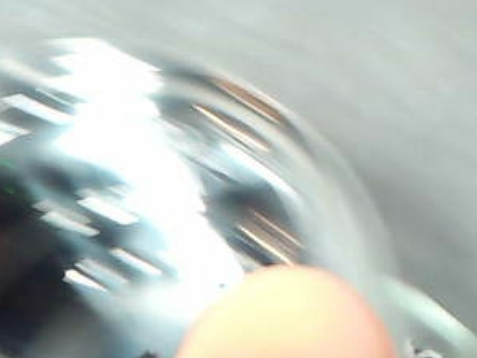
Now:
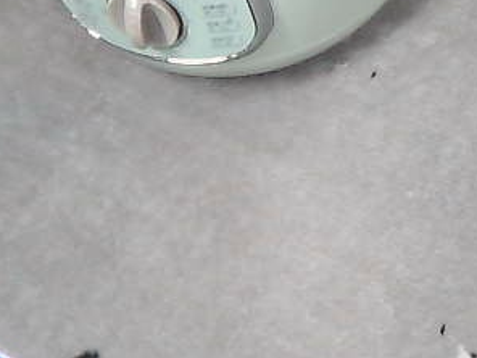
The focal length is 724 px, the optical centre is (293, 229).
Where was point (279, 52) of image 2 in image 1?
out of view
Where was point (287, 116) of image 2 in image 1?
out of view
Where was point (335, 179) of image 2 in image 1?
out of view
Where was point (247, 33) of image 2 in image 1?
out of view
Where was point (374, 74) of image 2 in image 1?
out of view
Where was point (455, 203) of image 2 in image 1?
out of view
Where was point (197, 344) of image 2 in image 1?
out of view
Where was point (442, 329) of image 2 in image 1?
out of view
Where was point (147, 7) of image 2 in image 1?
out of view
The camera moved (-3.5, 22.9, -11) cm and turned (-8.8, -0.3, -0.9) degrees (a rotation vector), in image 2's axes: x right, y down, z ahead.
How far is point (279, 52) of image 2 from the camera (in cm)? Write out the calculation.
In image 1: out of view, so can't triangulate
Estimated depth ~ 41.2 cm
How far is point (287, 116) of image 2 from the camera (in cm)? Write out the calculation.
In image 1: out of view, so can't triangulate
Estimated depth ~ 44.5 cm
